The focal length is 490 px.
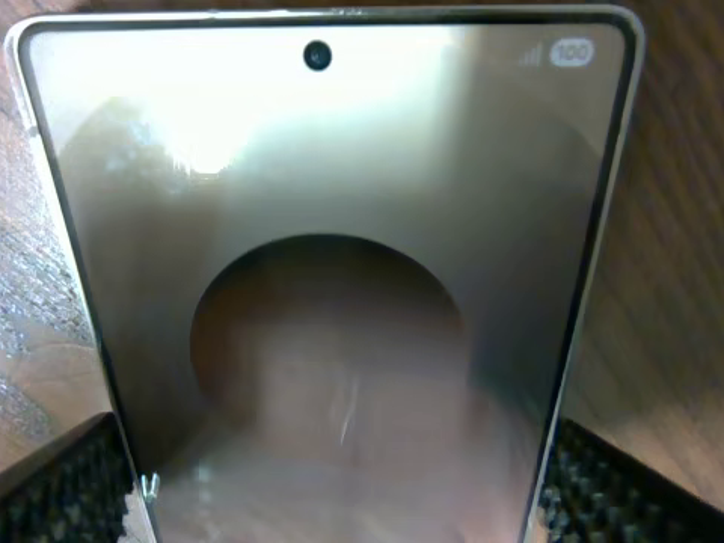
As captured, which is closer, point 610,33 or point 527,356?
point 610,33

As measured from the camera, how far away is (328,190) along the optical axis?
73 millimetres

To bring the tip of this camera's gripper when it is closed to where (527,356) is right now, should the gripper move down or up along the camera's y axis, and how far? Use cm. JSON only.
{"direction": "up", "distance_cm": 1.9}

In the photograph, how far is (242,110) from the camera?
6.7 centimetres

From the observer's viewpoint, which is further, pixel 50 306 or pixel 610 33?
pixel 50 306

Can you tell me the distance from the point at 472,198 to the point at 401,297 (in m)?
0.02

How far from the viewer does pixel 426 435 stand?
95 mm

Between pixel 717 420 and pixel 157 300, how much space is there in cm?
11.0

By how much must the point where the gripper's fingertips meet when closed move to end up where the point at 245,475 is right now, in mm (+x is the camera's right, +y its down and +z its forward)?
(-20, 8, 5)

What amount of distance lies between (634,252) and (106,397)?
101mm

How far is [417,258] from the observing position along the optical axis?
7.9cm

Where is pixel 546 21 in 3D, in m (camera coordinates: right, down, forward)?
(0.024, -0.032, 0.064)

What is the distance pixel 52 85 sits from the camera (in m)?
0.07

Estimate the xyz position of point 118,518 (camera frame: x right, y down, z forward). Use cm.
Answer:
(-4.7, 4.8, 9.2)

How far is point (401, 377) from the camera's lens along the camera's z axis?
8.9cm

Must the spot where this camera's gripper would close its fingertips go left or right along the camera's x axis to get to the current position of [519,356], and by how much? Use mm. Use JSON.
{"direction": "right", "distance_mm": 32}

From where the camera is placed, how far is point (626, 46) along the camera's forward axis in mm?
66

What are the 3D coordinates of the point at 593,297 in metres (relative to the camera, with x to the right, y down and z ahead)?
(0.041, 0.005, 0.087)

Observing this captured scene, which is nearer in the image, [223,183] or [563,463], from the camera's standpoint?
[223,183]

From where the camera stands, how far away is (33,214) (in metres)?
0.08

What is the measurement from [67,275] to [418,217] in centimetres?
6.1

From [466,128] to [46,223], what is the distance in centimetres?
6.9

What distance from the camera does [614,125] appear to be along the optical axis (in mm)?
70

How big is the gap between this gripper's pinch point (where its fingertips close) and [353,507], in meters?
0.02

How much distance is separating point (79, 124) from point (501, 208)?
63mm
